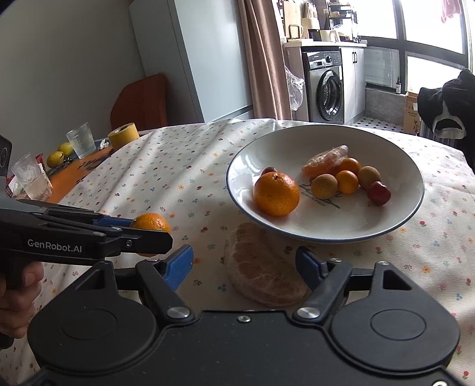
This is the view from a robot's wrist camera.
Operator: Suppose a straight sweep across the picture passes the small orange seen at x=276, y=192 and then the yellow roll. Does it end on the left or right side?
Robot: left
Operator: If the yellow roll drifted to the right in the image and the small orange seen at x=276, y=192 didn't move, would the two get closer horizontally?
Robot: yes
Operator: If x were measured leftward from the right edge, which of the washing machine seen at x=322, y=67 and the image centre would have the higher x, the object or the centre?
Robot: the centre
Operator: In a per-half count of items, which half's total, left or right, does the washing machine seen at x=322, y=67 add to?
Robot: right
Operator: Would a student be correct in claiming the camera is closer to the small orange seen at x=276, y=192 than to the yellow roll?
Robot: yes
